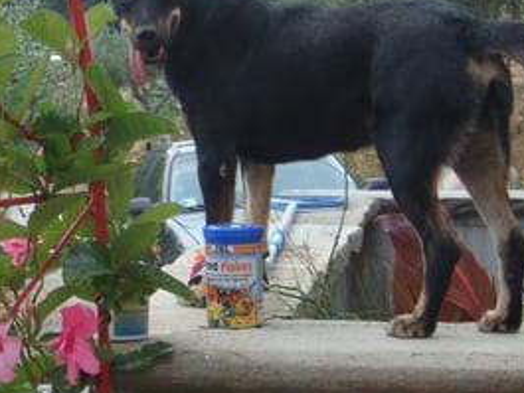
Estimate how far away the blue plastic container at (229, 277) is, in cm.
319.5
